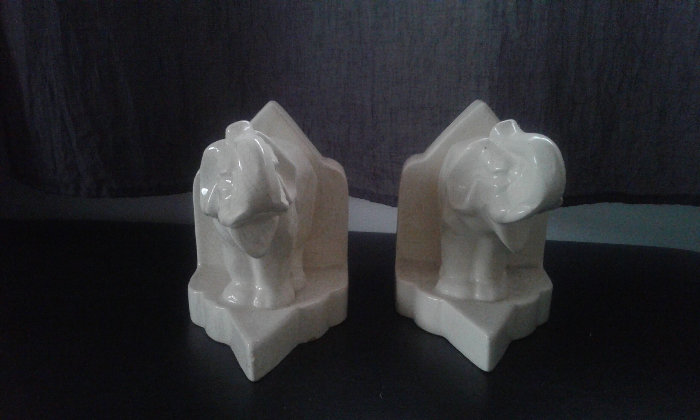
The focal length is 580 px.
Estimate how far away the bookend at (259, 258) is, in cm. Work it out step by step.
Endpoints: (268, 103), (268, 371)
Real span ≈ 18.0 cm
Span in the image = 371 - 103 = 268 px
Distance = focal length × real span / span in the image = 580 × 18.0 / 268 = 39.0 cm
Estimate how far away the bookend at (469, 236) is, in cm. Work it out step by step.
Endpoints: (491, 109), (462, 354)
Real span ≈ 17.0 cm
Span in the image = √((491 - 462)² + (354 - 109)²) = 247 px
Distance = focal length × real span / span in the image = 580 × 17.0 / 247 = 39.9 cm
